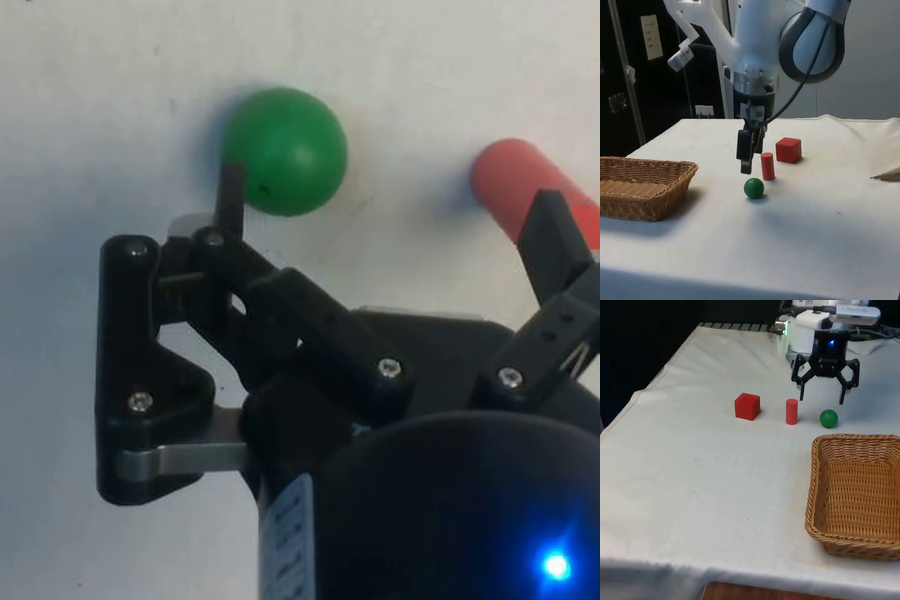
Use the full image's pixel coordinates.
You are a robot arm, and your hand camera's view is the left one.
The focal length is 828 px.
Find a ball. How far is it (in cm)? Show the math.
Location: (286, 151)
Edge pixels: (250, 95), (320, 205)
Apparent span = √((320 - 250)² + (205 - 95)²) = 130 px
Actual span ≈ 4.3 cm
Depth = focal length × actual span / apparent span = 828 × 4.3 / 130 = 27.4 cm
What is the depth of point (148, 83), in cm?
28.9
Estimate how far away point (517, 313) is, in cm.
36.0
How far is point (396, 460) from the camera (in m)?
0.117
